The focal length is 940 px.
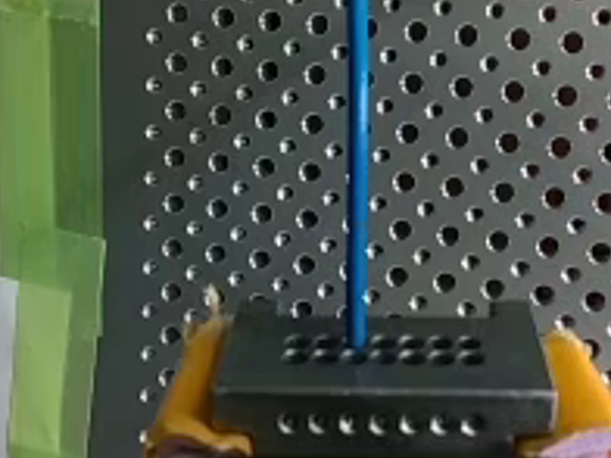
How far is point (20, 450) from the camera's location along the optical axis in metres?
0.459

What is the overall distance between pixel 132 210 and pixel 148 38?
0.244ft

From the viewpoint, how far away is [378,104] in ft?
1.232

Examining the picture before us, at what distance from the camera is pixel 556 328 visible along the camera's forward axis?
375 millimetres

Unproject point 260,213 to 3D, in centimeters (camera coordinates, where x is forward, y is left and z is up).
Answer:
(40.3, 1.9, 0.7)

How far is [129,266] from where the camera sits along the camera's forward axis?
16.62 inches

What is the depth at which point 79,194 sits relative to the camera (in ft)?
1.385

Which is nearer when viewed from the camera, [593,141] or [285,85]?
[593,141]

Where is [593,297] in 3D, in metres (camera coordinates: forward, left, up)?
(0.373, -0.117, -0.028)

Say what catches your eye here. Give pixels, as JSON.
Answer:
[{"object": "dark grey rectangular connector", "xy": [384, 362]}]

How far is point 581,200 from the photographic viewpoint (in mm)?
361

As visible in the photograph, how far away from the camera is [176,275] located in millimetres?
416

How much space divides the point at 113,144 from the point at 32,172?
0.042m

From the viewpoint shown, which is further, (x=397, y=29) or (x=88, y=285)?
(x=88, y=285)

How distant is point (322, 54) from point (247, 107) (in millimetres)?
39

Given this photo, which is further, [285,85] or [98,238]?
[98,238]

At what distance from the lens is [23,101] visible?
420 mm

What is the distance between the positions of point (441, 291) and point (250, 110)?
10.9 centimetres
